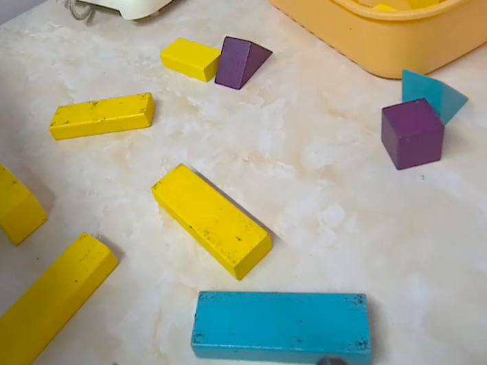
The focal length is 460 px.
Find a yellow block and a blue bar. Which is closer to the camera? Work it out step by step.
Yellow block: at (14, 342), depth ≈ 26.5 cm
Blue bar: at (293, 327), depth ≈ 23.6 cm
Compare the depths: 23.6 < 26.5
Closer to the camera: blue bar
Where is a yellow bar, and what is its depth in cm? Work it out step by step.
Location: (119, 113)
Edge pixels: (49, 124), (154, 109)
Size in pixels = √((154 − 49)² + (124 − 109)²) = 106 px
True size ≈ 9.6 cm
Depth = focal length × true size ÷ size in pixels = 460 × 9.6 ÷ 106 = 41.7 cm
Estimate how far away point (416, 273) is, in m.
0.258
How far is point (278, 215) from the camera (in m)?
0.306
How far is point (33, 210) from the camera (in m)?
0.336
